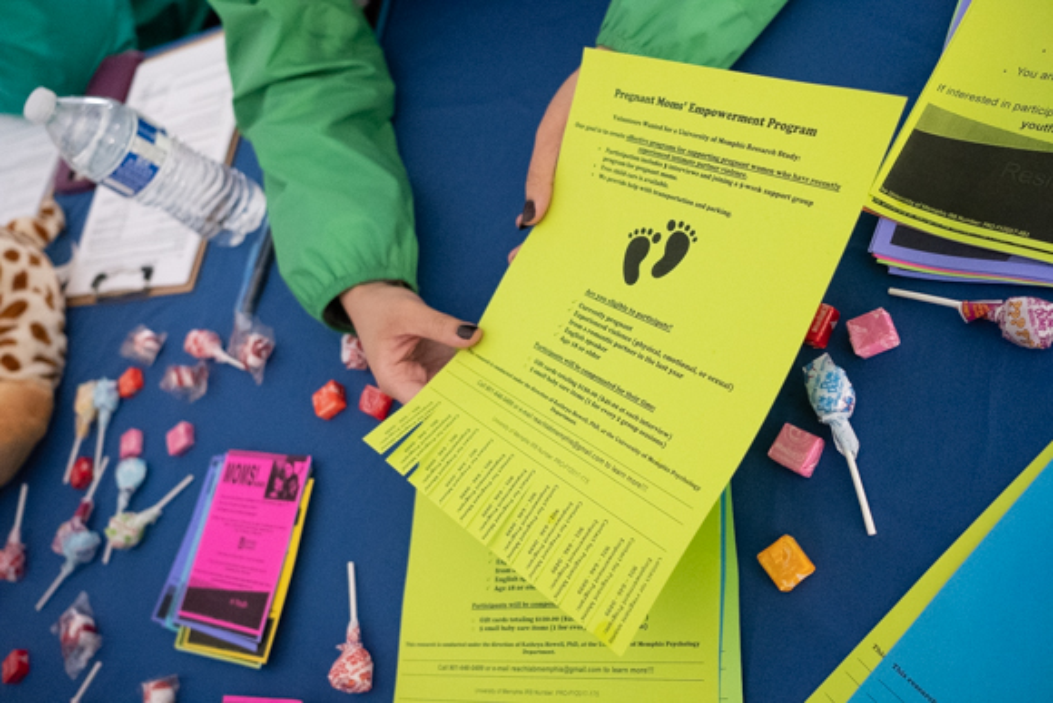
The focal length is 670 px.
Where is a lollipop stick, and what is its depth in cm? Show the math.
Location: (861, 496)
Edges: (848, 455), (872, 536)
Apparent size = sqrt((872 - 848)^2 + (536 - 455)^2) = 84 px
True size: about 4.2 cm
Distance = focal length * true size / apparent size = 670 * 4.2 / 84 = 33.5 cm
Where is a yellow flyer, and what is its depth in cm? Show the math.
Location: (645, 324)
Edges: (509, 564), (776, 84)
Apparent size = sqrt((776 - 509)^2 + (564 - 84)^2) = 549 px
True size: about 25.6 cm
Distance = focal length * true size / apparent size = 670 * 25.6 / 549 = 31.2 cm
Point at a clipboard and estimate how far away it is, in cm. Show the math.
Location: (142, 229)
Edges: (117, 298), (215, 29)
Apparent size = sqrt((215 - 117)^2 + (298 - 29)^2) = 286 px
True size: about 28.1 cm
Distance = focal length * true size / apparent size = 670 * 28.1 / 286 = 65.8 cm
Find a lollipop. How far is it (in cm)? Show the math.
Location: (836, 416)
Edges: (819, 356), (872, 534)
Apparent size = sqrt((872 - 819)^2 + (534 - 356)^2) = 186 px
True size: about 9.4 cm
Distance = focal length * true size / apparent size = 670 * 9.4 / 186 = 33.9 cm
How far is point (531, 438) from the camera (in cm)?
33.1
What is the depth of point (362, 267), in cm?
45.9
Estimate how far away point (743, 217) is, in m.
0.302
